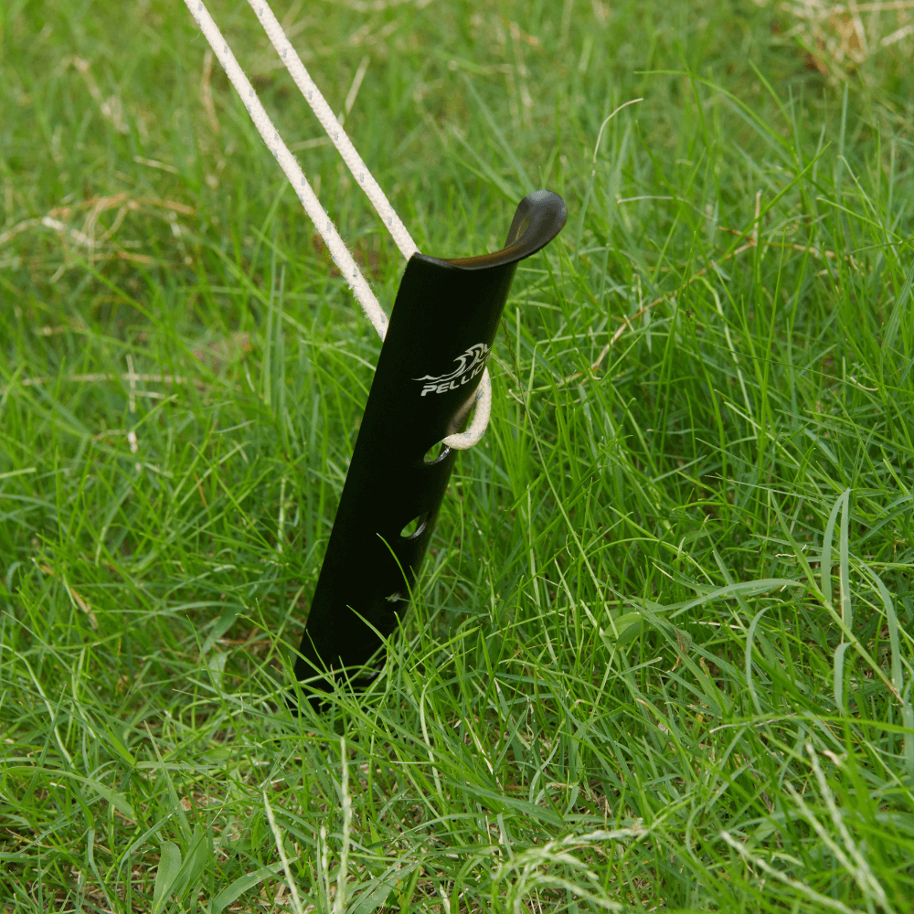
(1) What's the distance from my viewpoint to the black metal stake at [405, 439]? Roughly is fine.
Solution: 60 cm
